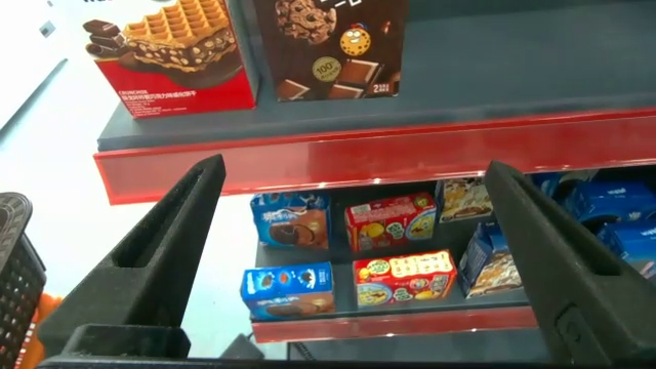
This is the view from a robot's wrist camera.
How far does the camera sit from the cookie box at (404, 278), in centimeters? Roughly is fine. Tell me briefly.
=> 47 centimeters.
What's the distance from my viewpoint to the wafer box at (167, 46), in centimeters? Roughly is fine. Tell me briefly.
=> Its depth is about 20 centimeters.
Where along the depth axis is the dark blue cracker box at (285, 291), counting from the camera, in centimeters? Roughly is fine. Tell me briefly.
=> Approximately 46 centimeters.
